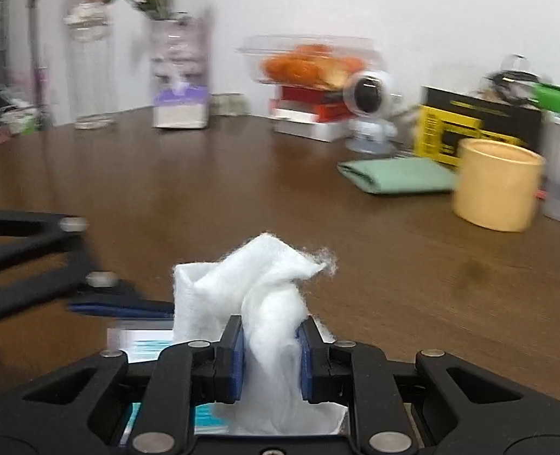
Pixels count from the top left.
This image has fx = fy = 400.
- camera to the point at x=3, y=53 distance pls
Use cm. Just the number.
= 213.7
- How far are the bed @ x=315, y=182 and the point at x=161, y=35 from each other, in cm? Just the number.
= Can't see any bed.
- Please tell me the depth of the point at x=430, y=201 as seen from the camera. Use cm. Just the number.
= 44.5
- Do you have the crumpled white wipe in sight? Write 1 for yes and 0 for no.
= 1
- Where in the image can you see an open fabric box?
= Not in this picture.
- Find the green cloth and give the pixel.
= x=395, y=176
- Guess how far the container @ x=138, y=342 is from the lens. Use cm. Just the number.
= 16.4
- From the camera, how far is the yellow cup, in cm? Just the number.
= 36.2
